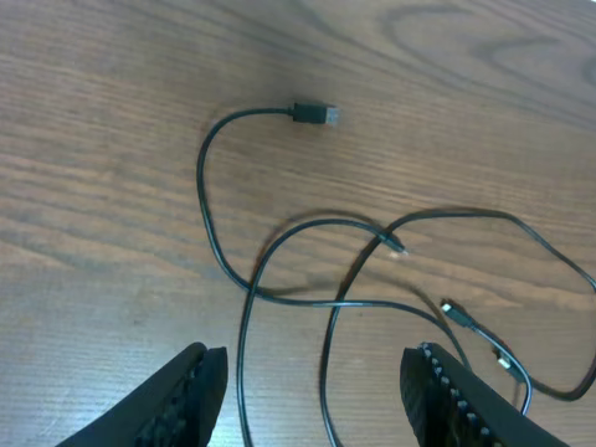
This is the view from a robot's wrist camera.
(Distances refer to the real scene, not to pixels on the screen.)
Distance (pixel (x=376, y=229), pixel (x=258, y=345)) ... 13 cm
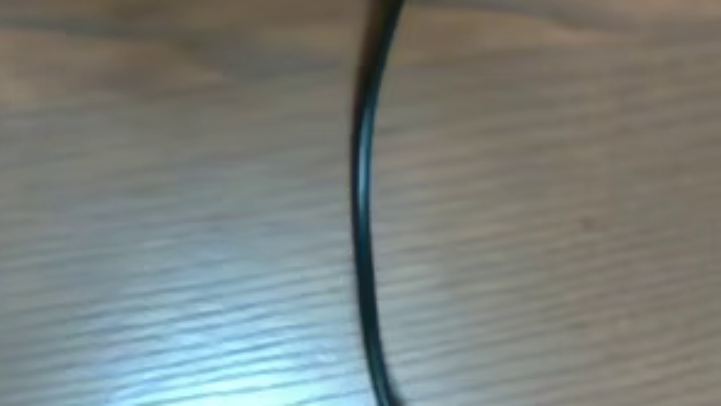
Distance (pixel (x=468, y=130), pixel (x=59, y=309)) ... 11 cm
